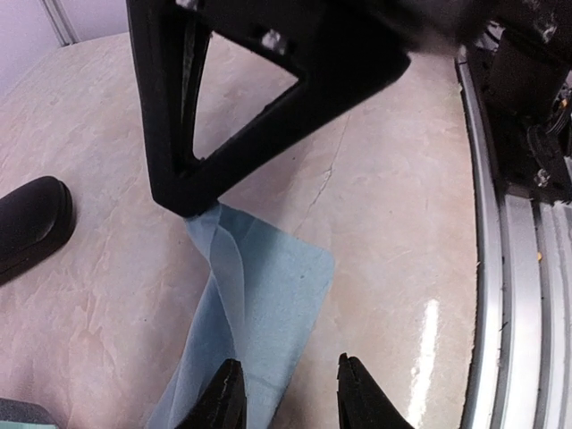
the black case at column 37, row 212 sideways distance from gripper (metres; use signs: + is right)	-0.18
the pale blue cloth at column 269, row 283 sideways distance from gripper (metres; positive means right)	-0.01
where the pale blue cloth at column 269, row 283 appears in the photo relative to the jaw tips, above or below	above
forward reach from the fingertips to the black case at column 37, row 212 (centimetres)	10
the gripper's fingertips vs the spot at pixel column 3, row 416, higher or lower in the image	higher
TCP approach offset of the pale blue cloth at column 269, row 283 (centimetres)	7
